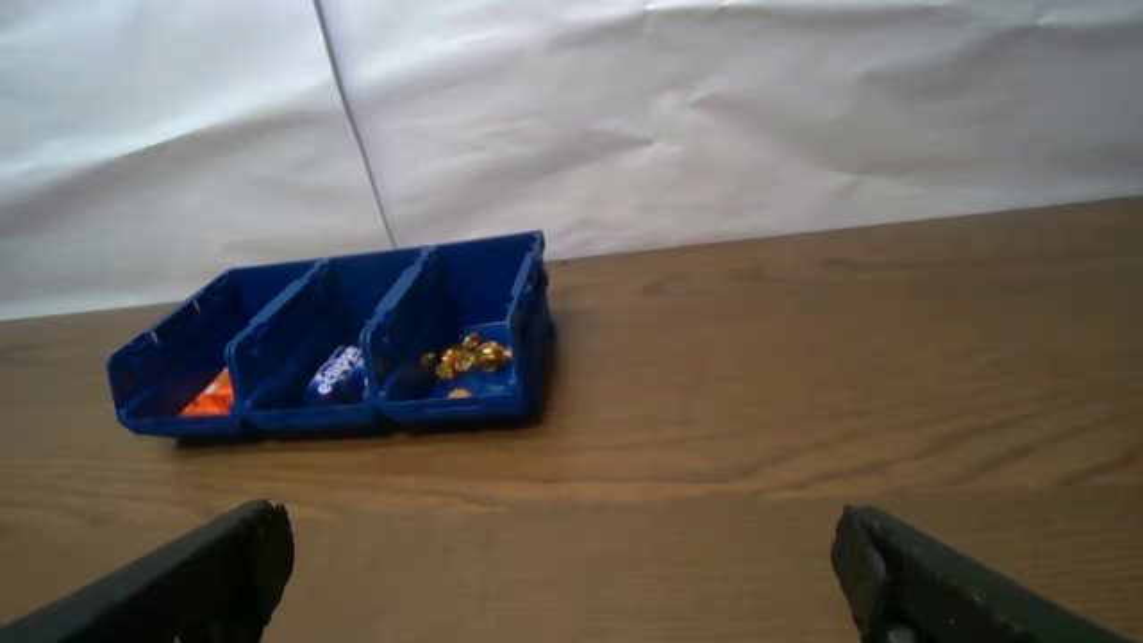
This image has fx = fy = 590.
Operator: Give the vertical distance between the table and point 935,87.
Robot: 12.4 cm
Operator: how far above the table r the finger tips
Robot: 17.5 cm
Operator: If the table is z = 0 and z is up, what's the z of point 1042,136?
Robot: 6.8 cm
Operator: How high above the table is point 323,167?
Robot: 13.3 cm
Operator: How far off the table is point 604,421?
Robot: 0.0 cm
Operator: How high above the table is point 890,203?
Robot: 2.2 cm
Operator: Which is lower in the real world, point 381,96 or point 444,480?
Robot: point 444,480
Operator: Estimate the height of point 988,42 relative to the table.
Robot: 15.4 cm
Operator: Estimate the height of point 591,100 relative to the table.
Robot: 15.7 cm
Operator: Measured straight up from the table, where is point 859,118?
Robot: 10.7 cm
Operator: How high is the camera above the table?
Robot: 25.0 cm
